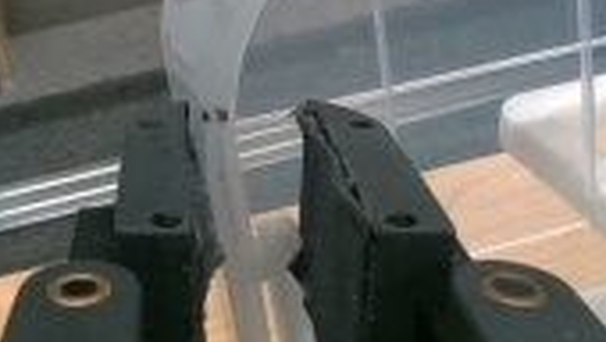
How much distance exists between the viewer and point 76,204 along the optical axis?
1189mm

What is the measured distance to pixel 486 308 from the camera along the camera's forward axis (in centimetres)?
7.2

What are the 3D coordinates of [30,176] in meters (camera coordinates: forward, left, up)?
(1.234, 0.453, -0.010)

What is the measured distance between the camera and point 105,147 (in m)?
1.281

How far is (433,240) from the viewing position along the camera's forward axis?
8.1 centimetres

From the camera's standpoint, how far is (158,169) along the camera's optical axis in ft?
0.295

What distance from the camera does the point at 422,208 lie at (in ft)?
0.277

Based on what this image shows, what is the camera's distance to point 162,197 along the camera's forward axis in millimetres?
84

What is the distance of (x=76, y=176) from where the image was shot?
1230 mm

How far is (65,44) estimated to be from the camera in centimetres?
147.0
